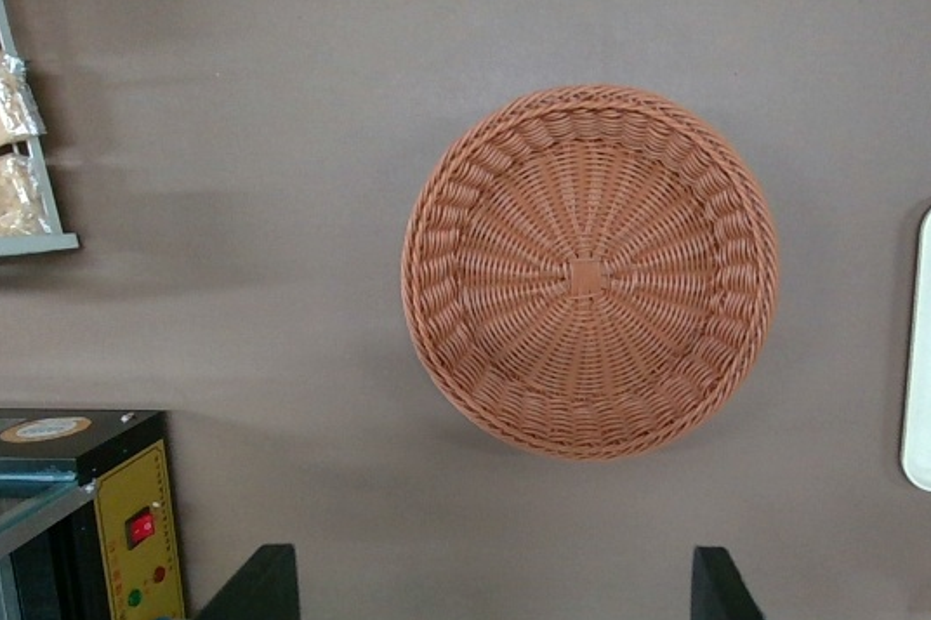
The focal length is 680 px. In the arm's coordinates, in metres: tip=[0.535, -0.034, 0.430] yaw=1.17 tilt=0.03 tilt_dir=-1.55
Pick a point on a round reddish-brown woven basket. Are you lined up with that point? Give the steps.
Round reddish-brown woven basket: at (589, 254)
Where the gripper would land: (545, 315)
Offset right in the picture ≈ 0.038 m
Offset up in the picture ≈ 0.052 m
Picture right, in the arm's axes = (cos(yaw), sin(yaw)) = (cos(1.17), sin(1.17)) = (0.390, 0.921)
Picture up, in the arm's axes = (-sin(yaw), cos(yaw)) = (-0.921, 0.390)
Move = offset right × picture right + offset up × picture up = 0.038 × (0.390, 0.921) + 0.052 × (-0.921, 0.390) = (-0.033, 0.055) m
New position = tip + move = (0.535, -0.034) + (-0.033, 0.055) = (0.502, 0.021) m
Length of the move = √((-0.033)² + 0.055²) = 0.064 m
Lined up (within 0.02 m)? 0.064 ≥ 0.02, so no
